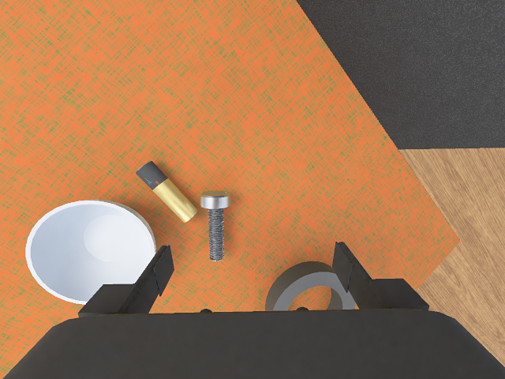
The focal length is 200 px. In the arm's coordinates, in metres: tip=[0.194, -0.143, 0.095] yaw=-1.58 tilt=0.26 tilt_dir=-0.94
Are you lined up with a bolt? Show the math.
Bolt: at (215, 220)
Where the gripper would land: (234, 211)
Offset right in the picture ≈ -0.021 m
Offset up in the picture ≈ -0.001 m
Picture right, in the arm's axes = (cos(yaw), sin(yaw)) = (cos(-1.58), sin(-1.58)) = (-0.009, -1.000)
Picture up, in the arm's axes = (-sin(yaw), cos(yaw)) = (1.000, -0.009)
Move = offset right · picture right + offset up · picture up = -0.021 · (-0.009, -1.000) + (-0.001) · (1.000, -0.009) = (-0.001, 0.021) m
Goal = tip + move = (0.194, -0.143) + (-0.001, 0.021) = (0.193, -0.122) m
Distance to move = √((-0.001)² + 0.021²) = 0.021 m
Lined up (within 0.02 m)? 0.021 ≥ 0.02, so no
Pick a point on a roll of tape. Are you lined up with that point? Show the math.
Roll of tape: at (304, 280)
Where the gripper would land: (234, 211)
Offset right in the picture ≈ 0.077 m
Offset up in the picture ≈ -0.082 m
Picture right, in the arm's axes = (cos(yaw), sin(yaw)) = (cos(-1.58), sin(-1.58)) = (-0.009, -1.000)
Picture up, in the arm's axes = (-sin(yaw), cos(yaw)) = (1.000, -0.009)
Move = offset right · picture right + offset up · picture up = 0.077 · (-0.009, -1.000) + (-0.082) · (1.000, -0.009) = (-0.083, -0.076) m
Goal = tip + move = (0.194, -0.143) + (-0.083, -0.076) = (0.111, -0.219) m
Distance to move = √((-0.083)² + (-0.076)²) = 0.113 m
Lined up (within 0.02 m)? 0.113 ≥ 0.02, so no
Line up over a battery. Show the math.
Battery: at (166, 191)
Where the gripper would land: (234, 211)
Offset right in the picture ≈ -0.064 m
Offset up in the picture ≈ 0.030 m
Picture right, in the arm's axes = (cos(yaw), sin(yaw)) = (cos(-1.58), sin(-1.58)) = (-0.009, -1.000)
Picture up, in the arm's axes = (-sin(yaw), cos(yaw)) = (1.000, -0.009)
Move = offset right · picture right + offset up · picture up = -0.064 · (-0.009, -1.000) + 0.030 · (1.000, -0.009) = (0.031, 0.064) m
Goal = tip + move = (0.194, -0.143) + (0.031, 0.064) = (0.225, -0.079) m
Distance to move = √(0.031² + 0.064²) = 0.071 m
Lined up before moving (within 0.02 m)? 0.071 ≥ 0.02, so no
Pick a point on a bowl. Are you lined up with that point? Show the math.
Bowl: at (88, 248)
Where the gripper would land: (234, 211)
Offset right in the picture ≈ -0.143 m
Offset up in the picture ≈ -0.024 m
Picture right, in the arm's axes = (cos(yaw), sin(yaw)) = (cos(-1.58), sin(-1.58)) = (-0.009, -1.000)
Picture up, in the arm's axes = (-sin(yaw), cos(yaw)) = (1.000, -0.009)
Move = offset right · picture right + offset up · picture up = -0.143 · (-0.009, -1.000) + (-0.024) · (1.000, -0.009) = (-0.023, 0.143) m
Goal = tip + move = (0.194, -0.143) + (-0.023, 0.143) = (0.171, 0.000) m
Distance to move = √((-0.023)² + 0.143²) = 0.145 m
Lined up (within 0.02 m)? 0.145 ≥ 0.02, so no
